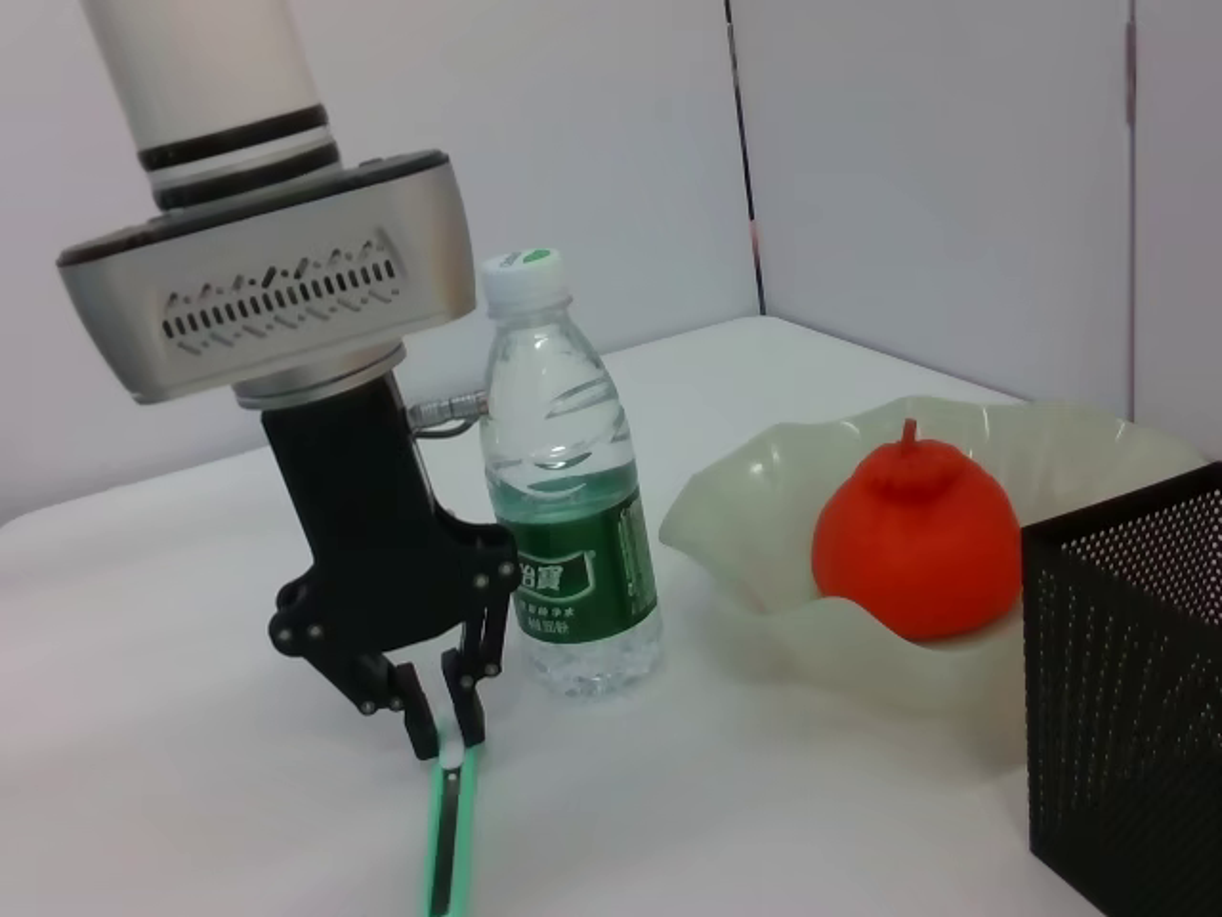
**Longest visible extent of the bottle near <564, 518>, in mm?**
roughly 179 millimetres

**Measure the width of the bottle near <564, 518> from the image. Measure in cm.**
roughly 5.9 centimetres

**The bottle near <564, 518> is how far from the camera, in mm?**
roughly 441 millimetres

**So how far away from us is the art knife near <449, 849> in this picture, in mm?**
roughly 399 millimetres

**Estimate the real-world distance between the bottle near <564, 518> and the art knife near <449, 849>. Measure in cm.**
roughly 12.4 centimetres

